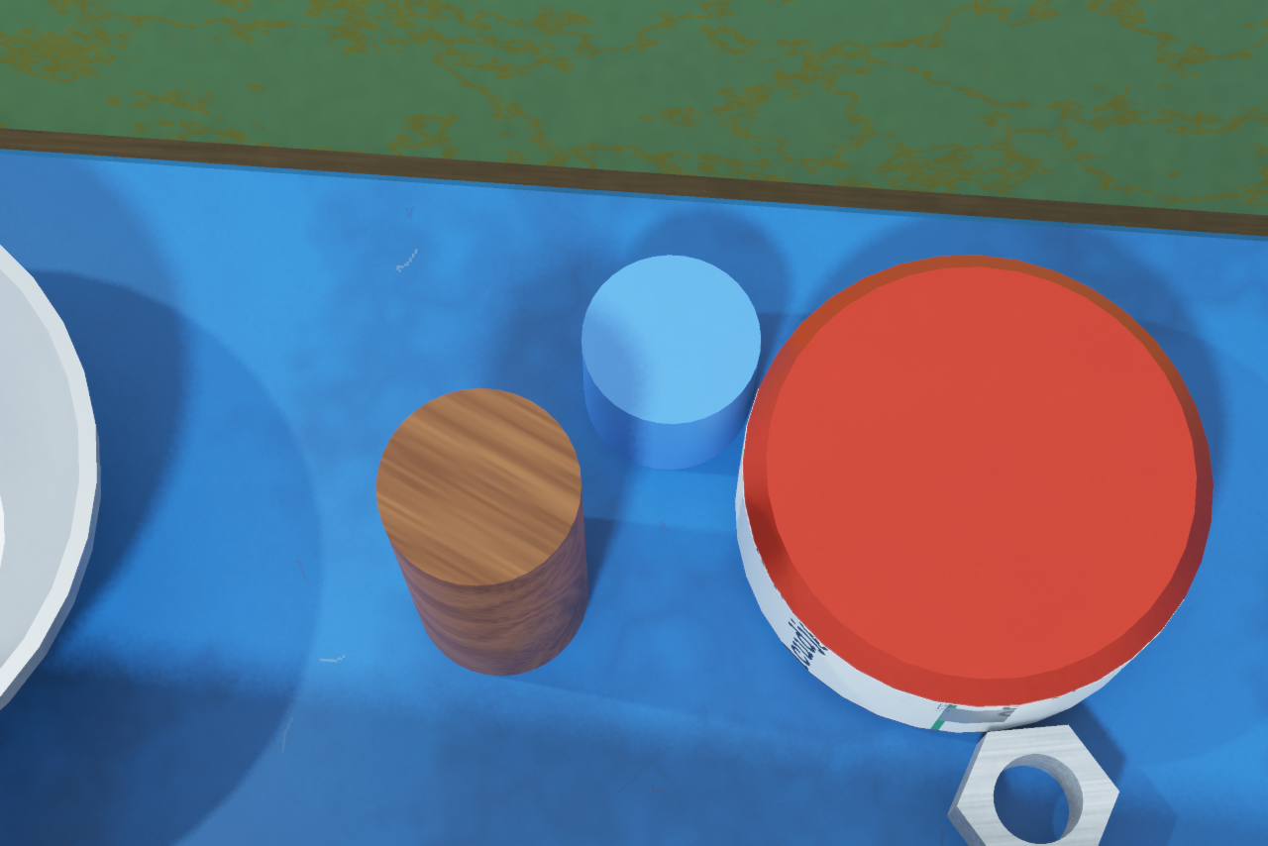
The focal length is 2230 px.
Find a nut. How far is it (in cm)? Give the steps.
Location: (1045, 756)
Endpoints: (960, 785), (1113, 785)
Span in the image = 1113 - 960 = 153 px
True span: about 2.8 cm
Depth = focal length * true span / span in the image = 2230 * 2.8 / 153 = 40.8 cm
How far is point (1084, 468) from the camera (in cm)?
39.8
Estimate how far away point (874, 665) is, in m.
0.390
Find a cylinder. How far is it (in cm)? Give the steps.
Location: (487, 528)
Endpoints: (389, 538), (584, 525)
Span in the image = sqrt((584 - 389)^2 + (538 - 525)^2) = 195 px
True span: about 3.1 cm
Depth = focal length * true span / span in the image = 2230 * 3.1 / 195 = 35.5 cm
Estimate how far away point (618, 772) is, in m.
0.416
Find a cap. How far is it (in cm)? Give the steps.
Location: (670, 361)
Endpoints: (671, 256), (671, 469)
Span in the image = 469 - 256 = 213 px
True span: about 4.2 cm
Depth = focal length * true span / span in the image = 2230 * 4.2 / 213 = 44.0 cm
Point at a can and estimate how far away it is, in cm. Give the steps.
Location: (971, 492)
Endpoints: (798, 659), (1136, 322)
Span in the image = sqrt((1136 - 798)^2 + (659 - 322)^2) = 477 px
True span: about 8.8 cm
Depth = focal length * true span / span in the image = 2230 * 8.8 / 477 = 41.1 cm
